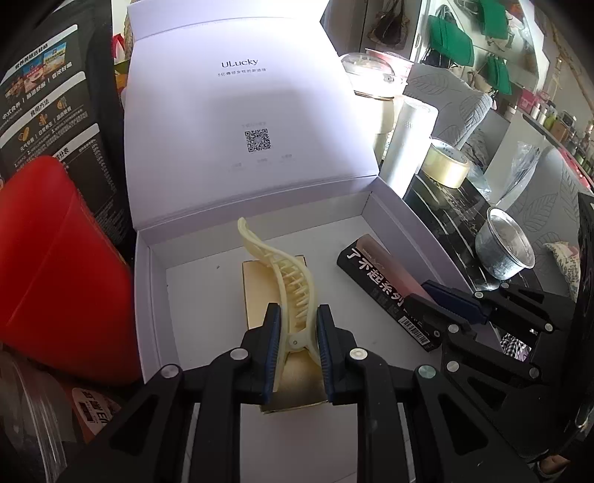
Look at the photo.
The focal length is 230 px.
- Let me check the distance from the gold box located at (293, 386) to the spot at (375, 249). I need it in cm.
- 12.3 cm
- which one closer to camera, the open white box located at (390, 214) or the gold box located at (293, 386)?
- The gold box
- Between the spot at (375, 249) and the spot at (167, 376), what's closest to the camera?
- The spot at (167, 376)
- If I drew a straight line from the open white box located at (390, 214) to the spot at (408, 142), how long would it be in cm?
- 8.8 cm
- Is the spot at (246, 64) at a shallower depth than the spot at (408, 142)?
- Yes
